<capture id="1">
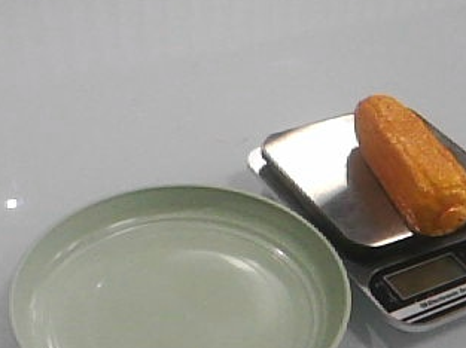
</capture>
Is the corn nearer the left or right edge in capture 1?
right
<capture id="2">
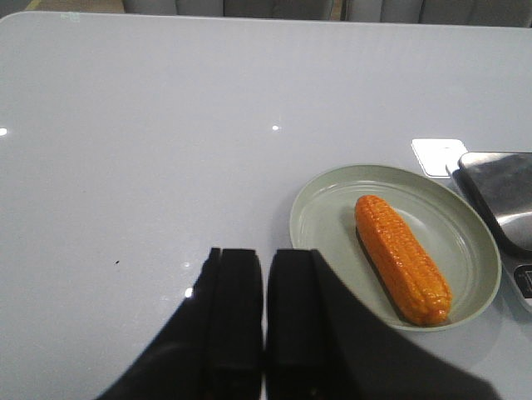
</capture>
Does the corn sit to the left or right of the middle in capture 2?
right
